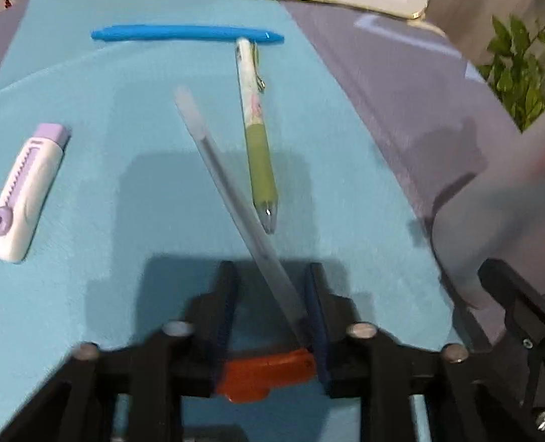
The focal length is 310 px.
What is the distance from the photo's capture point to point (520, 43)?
0.895 feet

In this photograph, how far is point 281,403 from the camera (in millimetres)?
112

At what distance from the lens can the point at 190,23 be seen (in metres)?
0.19

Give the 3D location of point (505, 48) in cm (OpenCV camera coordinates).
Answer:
(37.2, -26.3, 32.5)

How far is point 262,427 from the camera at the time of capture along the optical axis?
0.351 feet

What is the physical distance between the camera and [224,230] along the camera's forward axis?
137 millimetres

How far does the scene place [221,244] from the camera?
5.30 inches

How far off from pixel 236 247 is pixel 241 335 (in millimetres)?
39

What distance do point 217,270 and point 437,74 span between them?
0.21 metres

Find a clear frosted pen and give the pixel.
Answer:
(233,193)

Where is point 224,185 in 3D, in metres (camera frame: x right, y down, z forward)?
(-0.023, -0.017, 0.144)

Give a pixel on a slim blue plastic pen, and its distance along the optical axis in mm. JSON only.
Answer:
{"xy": [188, 33], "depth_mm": 176}

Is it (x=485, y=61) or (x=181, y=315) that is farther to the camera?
(x=485, y=61)

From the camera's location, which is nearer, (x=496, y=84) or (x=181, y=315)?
(x=181, y=315)

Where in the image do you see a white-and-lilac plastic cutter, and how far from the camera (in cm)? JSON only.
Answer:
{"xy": [25, 193], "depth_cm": 11.6}

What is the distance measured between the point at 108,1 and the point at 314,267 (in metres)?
0.28

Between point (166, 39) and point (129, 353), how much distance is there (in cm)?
19.7

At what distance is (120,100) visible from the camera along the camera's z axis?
15.7 cm

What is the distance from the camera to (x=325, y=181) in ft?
0.50

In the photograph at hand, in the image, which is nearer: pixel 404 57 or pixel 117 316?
pixel 117 316

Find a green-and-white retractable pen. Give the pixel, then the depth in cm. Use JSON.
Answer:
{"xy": [256, 128], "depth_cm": 15.1}
